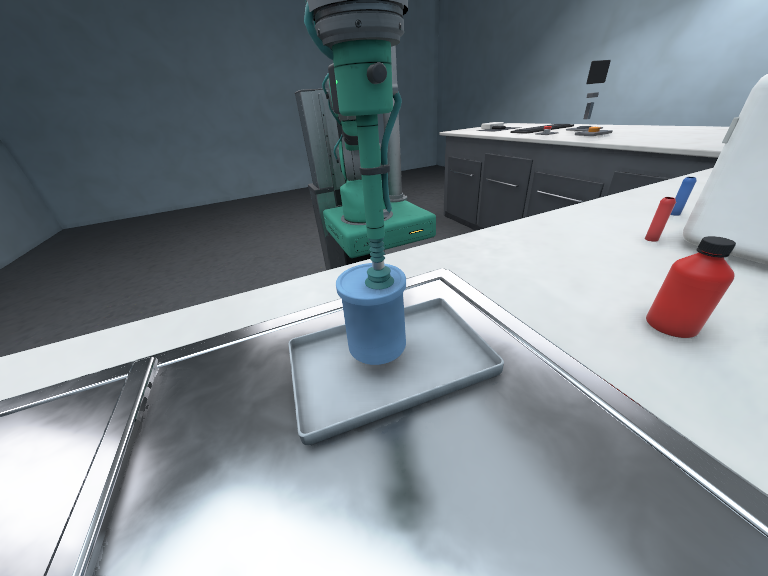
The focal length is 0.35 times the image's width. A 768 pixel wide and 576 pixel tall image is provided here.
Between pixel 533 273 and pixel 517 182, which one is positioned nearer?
pixel 533 273

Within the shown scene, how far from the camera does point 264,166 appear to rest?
5.10 meters

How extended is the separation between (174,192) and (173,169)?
1.176 ft

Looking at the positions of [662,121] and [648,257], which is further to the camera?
[662,121]

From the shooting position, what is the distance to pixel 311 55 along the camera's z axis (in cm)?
465.4

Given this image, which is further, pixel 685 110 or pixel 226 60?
pixel 226 60

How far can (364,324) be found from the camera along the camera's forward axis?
0.32 metres

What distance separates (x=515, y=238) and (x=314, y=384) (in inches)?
22.61

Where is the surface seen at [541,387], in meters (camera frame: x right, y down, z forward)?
(0.184, 0.116, 0.341)

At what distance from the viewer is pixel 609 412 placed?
0.31m

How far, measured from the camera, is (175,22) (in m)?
3.91

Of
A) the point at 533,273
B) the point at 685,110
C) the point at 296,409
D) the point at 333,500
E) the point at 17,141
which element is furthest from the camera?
the point at 17,141

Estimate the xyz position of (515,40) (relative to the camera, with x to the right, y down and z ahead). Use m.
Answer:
(1.785, -3.359, 3.951)

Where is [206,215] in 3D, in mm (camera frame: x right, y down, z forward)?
(-2697, -1102, 4424)

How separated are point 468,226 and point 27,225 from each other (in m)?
5.58

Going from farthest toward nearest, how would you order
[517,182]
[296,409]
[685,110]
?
[685,110]
[517,182]
[296,409]

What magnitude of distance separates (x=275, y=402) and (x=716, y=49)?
4.09 meters

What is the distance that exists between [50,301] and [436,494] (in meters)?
3.70

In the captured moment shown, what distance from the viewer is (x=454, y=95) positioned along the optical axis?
5.31 meters

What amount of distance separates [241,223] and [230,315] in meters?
3.92

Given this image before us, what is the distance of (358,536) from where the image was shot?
236 millimetres

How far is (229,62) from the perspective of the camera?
4303 mm

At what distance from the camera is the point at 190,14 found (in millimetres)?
3928
